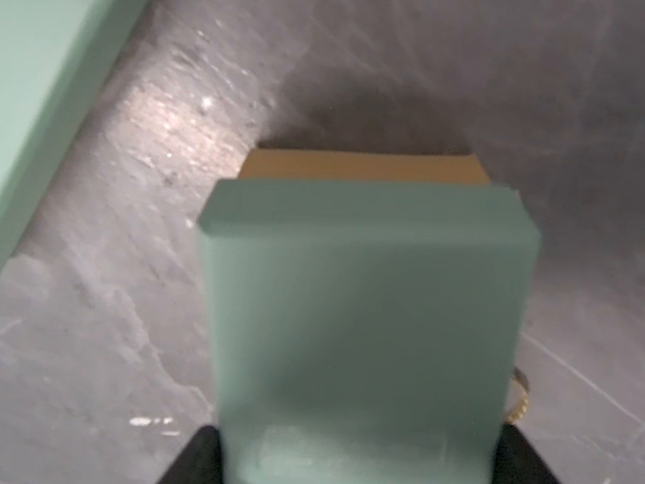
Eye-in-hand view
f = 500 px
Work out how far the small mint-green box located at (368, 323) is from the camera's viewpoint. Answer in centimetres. Estimated at 8.1 centimetres.
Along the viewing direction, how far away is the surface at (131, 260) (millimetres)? About 122 millimetres.
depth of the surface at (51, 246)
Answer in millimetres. Looks like 120 millimetres.
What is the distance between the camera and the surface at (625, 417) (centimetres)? It's roughly 14.5 centimetres from the lens.
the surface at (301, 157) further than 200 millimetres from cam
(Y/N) N.
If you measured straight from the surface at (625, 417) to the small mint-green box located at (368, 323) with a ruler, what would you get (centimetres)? The distance is about 10.5 centimetres.
